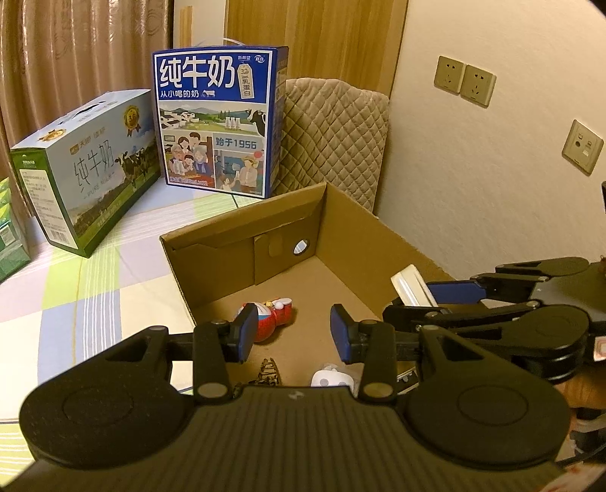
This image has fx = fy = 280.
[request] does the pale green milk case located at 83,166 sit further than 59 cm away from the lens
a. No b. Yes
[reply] a.
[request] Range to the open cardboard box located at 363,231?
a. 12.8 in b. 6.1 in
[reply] a.
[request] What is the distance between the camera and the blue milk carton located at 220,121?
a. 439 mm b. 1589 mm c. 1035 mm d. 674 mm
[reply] a.
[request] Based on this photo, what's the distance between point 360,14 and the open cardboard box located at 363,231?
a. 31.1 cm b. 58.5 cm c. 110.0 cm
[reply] b.
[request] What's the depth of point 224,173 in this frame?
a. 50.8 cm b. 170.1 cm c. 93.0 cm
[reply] a.
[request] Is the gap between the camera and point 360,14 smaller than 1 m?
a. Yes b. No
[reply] a.
